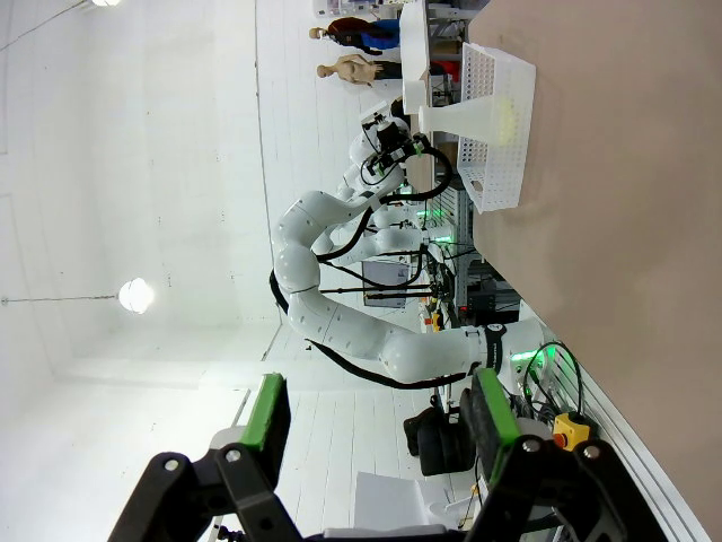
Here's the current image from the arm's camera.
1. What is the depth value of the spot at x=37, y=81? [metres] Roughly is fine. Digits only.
3.10
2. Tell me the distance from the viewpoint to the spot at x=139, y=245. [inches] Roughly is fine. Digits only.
180
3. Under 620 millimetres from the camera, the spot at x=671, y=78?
yes
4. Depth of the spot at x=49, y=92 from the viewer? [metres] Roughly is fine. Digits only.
3.30
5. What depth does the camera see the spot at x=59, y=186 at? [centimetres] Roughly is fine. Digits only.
369
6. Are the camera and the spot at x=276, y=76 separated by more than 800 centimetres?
no
